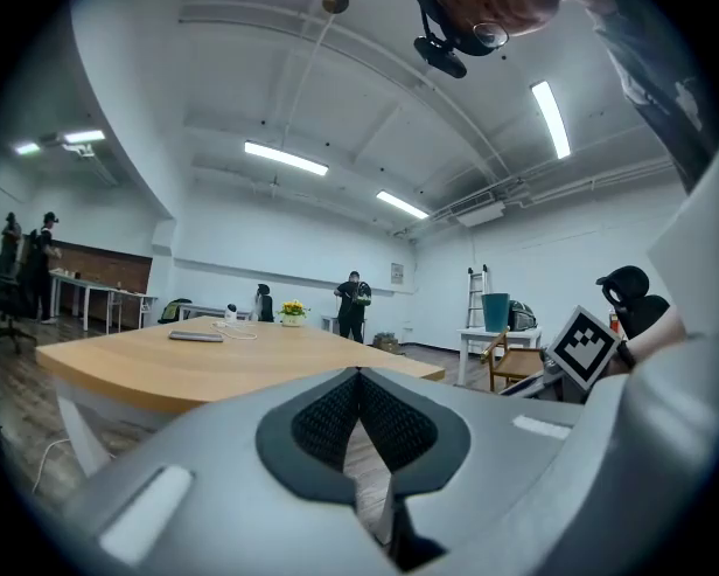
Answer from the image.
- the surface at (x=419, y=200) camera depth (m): 3.49
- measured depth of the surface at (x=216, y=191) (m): 2.54
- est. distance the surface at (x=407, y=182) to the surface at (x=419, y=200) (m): 0.52
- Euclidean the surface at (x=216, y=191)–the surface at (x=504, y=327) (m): 4.62
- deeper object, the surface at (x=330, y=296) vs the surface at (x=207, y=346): surface at (x=330, y=296)
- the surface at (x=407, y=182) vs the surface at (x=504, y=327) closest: surface at (x=504, y=327)
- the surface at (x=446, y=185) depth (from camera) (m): 3.06
